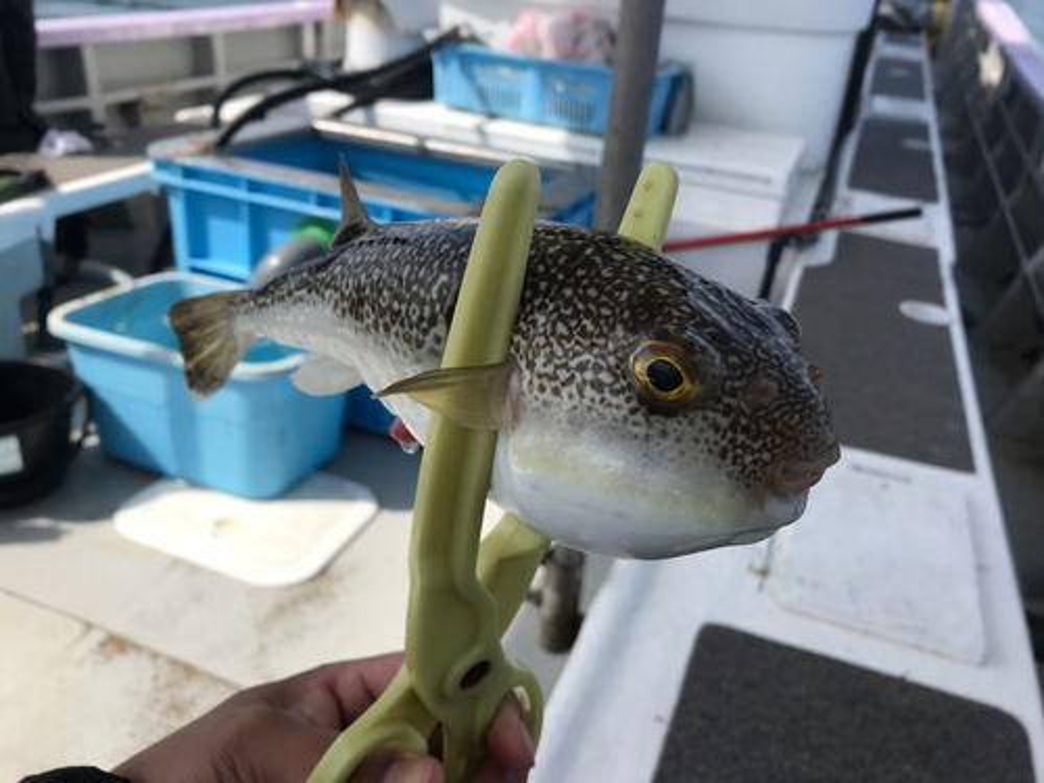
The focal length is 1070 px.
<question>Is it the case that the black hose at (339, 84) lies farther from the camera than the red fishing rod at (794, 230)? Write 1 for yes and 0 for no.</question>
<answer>1</answer>
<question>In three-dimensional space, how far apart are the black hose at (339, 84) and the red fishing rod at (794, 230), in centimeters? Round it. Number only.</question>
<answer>92</answer>
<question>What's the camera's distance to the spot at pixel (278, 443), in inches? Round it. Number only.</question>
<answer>63</answer>
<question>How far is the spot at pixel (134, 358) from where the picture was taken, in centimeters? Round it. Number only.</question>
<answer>158</answer>
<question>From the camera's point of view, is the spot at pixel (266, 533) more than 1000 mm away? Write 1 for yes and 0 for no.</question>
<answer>1</answer>
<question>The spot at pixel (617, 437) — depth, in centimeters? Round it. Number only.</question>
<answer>65</answer>
